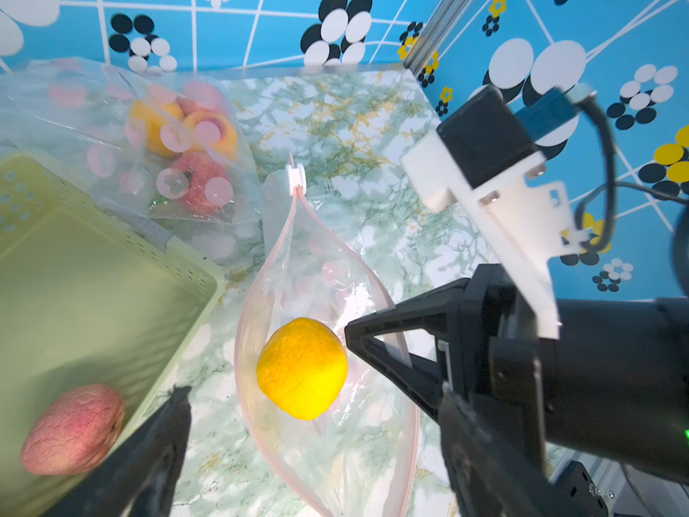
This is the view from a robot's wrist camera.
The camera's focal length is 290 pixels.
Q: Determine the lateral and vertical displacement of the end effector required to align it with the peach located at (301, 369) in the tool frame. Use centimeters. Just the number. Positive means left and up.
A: [0.5, -6.3]
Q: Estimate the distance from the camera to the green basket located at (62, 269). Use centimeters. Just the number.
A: 29.6
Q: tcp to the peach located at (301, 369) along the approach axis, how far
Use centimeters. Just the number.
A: 6.9
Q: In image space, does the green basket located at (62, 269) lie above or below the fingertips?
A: above
